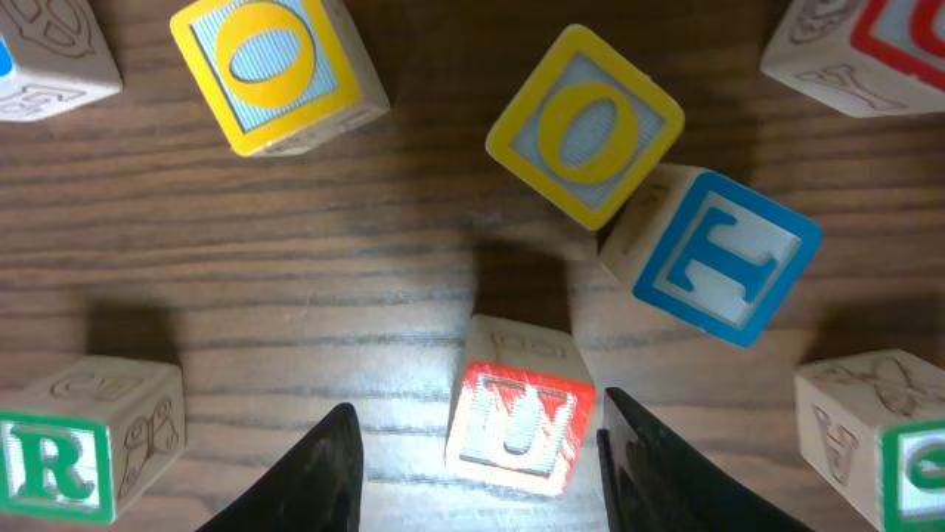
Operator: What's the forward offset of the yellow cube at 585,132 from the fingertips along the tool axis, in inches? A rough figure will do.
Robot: about 1 in
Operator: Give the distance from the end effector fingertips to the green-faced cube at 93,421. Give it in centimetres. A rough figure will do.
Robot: about 9 cm
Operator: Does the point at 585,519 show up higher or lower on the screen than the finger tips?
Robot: lower
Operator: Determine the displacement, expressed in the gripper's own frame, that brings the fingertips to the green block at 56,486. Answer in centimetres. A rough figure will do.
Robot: left: 10 cm, down: 3 cm and forward: 1 cm
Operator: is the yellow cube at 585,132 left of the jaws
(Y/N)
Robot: N
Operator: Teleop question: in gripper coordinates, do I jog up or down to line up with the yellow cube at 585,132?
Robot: up
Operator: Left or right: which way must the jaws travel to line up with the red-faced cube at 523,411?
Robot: right
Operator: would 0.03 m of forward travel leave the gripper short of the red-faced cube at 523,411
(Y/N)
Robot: N
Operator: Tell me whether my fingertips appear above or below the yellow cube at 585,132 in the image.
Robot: below
